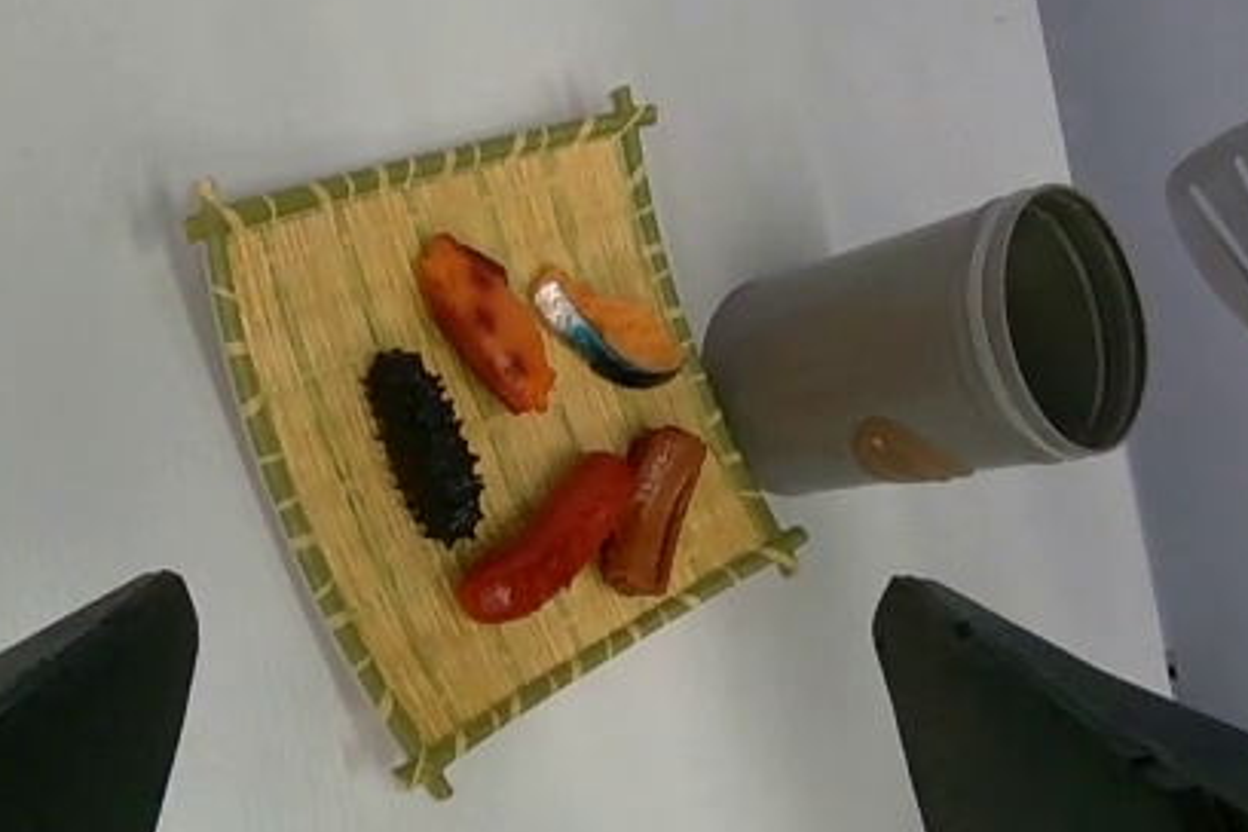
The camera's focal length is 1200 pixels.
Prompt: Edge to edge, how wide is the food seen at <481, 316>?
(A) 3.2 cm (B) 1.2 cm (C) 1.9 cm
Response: A

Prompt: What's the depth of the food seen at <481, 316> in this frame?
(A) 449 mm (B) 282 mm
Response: A

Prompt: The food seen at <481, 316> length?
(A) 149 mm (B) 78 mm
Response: B

